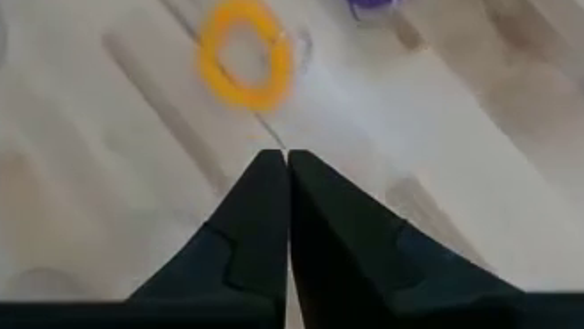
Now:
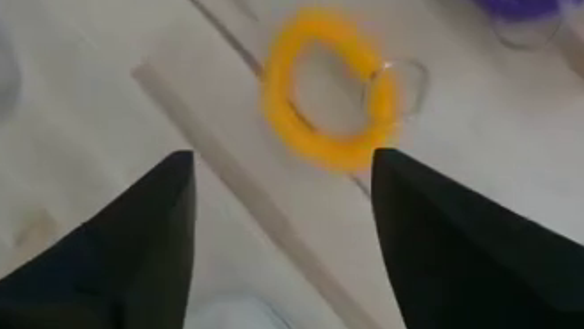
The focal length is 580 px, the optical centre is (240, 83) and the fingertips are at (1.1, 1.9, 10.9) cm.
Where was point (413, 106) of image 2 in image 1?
[302, 66]
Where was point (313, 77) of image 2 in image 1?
[235, 44]
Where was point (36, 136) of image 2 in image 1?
[15, 89]
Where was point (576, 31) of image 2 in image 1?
[402, 16]
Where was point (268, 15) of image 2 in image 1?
[206, 0]
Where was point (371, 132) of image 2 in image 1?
[273, 84]
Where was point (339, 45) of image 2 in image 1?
[254, 22]
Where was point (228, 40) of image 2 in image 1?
[175, 16]
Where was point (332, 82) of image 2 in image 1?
[248, 48]
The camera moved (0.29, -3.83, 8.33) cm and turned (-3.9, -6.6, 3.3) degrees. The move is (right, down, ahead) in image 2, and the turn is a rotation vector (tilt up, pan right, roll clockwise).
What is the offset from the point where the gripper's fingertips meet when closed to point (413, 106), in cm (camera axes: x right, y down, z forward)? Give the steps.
Match in image 1: (302, 66)
Lens distortion: small
Without the rotation = (302, 66) rotated by (3.9, 6.6, -3.3) degrees = (369, 20)
Parallax in y = 20 - 106 = -86 px
Pixels from centre = 20 - 83 = -63 px
Depth = (focal length × move down - pixels from centre × move ahead) / parallax = (580 × (-3.83) - (-63) × 8.33) / (-86) = (-2221.4 - (-524.79)) / (-86) = -1696.61 / (-86) = 19.7 cm
Right of the camera = (x - centre x) × depth / focal length = (413 - 240) × 19.7 / 580 = 5.9 cm
Down from the camera = (y - centre y) × depth / focal length = (106 - 83) × 19.7 / 580 = 0.8 cm
Offset = (right, down, depth) - fingertips = (5.9, 0.8, 19.7) - (1.1, 1.9, 10.9) = (4.8, -1.1, 8.8) cm
Between the fingers? no
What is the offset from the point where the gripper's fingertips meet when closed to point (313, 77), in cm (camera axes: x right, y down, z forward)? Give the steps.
Match in image 1: (235, 44)
Lens distortion: small
Without the rotation = (235, 44) rotated by (3.9, 6.6, -3.3) degrees = (299, 2)
Parallax in y = 2 - 77 = -75 px
Pixels from centre = 2 - 83 = -81 px
Depth = (focal length × move down - pixels from centre × move ahead) / parallax = (580 × (-3.83) - (-81) × 8.33) / (-75) = (-2221.4 - (-674.73)) / (-75) = -1546.67 / (-75) = 20.6 cm
Right of the camera = (x - centre x) × depth / focal length = (313 - 240) × 20.6 / 580 = 2.6 cm
Down from the camera = (y - centre y) × depth / focal length = (77 - 83) × 20.6 / 580 = -0.2 cm
Offset = (right, down, depth) - fingertips = (2.6, -0.2, 20.6) - (1.1, 1.9, 10.9) = (1.5, -2.1, 9.7) cm
Between the fingers? no
